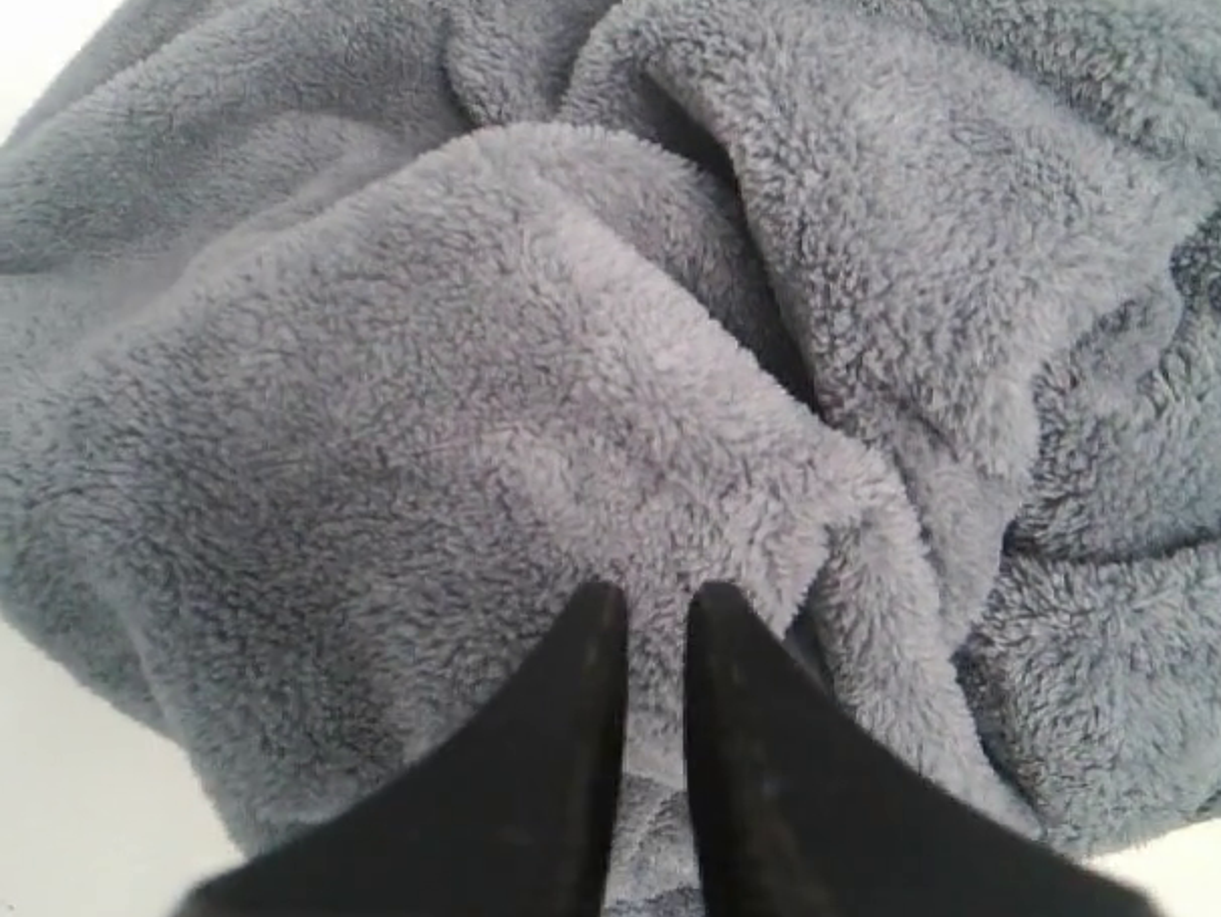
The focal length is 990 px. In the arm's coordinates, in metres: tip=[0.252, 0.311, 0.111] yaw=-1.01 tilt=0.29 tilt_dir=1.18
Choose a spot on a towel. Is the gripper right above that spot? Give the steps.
Towel: at (432, 307)
Going straight down, the gripper lands at: (686, 624)
Error right in the image ≈ -0.043 m
Error up in the image ≈ 0.047 m
Image right, in the arm's axes = (cos(yaw), sin(yaw)) = (cos(-1.01), sin(-1.01)) = (0.532, -0.847)
Image up, in the arm's axes = (-sin(yaw), cos(yaw)) = (0.847, 0.532)
Move = error right × image right + error up × image up = -0.043 × (0.532, -0.847) + 0.047 × (0.847, 0.532) = (0.017, 0.061) m
New position = tip + move = (0.252, 0.311) + (0.017, 0.061) = (0.269, 0.372) m
Length of the move = √(0.017² + 0.061²) = 0.063 m
Lined up (within 0.02 m)? 0.063 ≥ 0.02, so no
